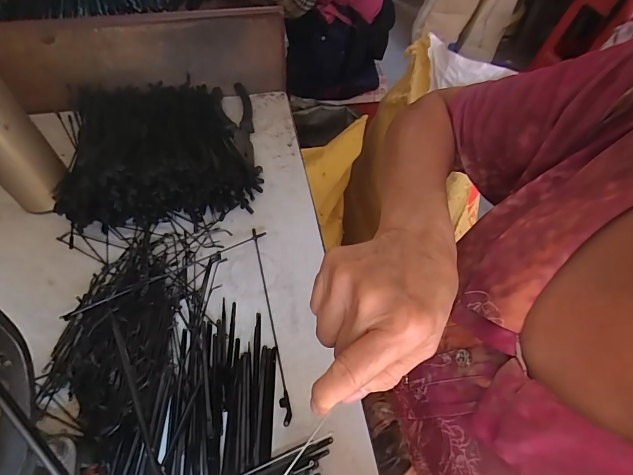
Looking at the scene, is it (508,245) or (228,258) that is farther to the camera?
(228,258)

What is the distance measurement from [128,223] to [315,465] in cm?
31.8

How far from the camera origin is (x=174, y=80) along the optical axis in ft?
1.720

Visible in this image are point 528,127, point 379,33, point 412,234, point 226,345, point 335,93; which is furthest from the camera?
point 335,93

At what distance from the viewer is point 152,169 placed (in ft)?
1.339

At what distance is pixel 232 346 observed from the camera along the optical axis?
33.8cm

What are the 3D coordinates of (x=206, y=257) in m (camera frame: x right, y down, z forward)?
(-0.118, 0.021, 0.388)

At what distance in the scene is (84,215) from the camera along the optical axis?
0.379 meters

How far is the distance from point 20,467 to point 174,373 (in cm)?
11.9

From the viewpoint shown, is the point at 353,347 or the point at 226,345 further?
the point at 226,345

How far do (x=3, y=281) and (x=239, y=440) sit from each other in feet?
0.959

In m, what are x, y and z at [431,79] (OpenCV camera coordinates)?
(0.258, -0.357, 0.817)

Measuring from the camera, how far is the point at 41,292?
1.198 feet

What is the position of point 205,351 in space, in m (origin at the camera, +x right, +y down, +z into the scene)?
(-0.101, 0.104, 0.330)

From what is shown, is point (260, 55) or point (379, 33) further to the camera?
point (379, 33)

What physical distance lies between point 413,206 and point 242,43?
1.315 feet

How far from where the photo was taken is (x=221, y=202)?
0.418 metres

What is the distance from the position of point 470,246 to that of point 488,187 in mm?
83

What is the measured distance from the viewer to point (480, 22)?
1.984 m

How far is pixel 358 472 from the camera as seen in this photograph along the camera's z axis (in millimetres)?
284

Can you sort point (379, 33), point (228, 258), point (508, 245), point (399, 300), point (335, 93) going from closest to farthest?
point (399, 300) < point (508, 245) < point (228, 258) < point (379, 33) < point (335, 93)

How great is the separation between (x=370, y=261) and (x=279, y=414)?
18.2 cm

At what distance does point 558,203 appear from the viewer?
230 millimetres
